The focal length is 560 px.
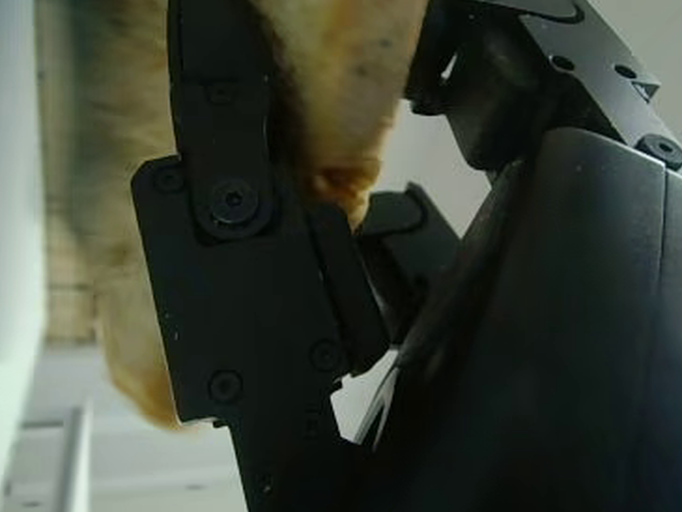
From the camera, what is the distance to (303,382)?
0.248 ft

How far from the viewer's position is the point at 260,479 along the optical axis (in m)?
0.07

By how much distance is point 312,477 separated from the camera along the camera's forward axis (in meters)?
0.07

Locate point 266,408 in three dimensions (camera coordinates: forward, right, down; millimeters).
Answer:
(75, -10, 20)

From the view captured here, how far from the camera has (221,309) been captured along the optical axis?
0.255 feet

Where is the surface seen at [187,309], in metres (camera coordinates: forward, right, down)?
(0.078, -0.021, 0.007)

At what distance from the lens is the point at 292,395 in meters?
0.07

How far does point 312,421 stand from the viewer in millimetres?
74

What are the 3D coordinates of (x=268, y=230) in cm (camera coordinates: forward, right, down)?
(8.1, -1.0, -0.4)

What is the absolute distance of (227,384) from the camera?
0.246ft

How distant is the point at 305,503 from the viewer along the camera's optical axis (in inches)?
2.82

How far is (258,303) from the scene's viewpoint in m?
0.08
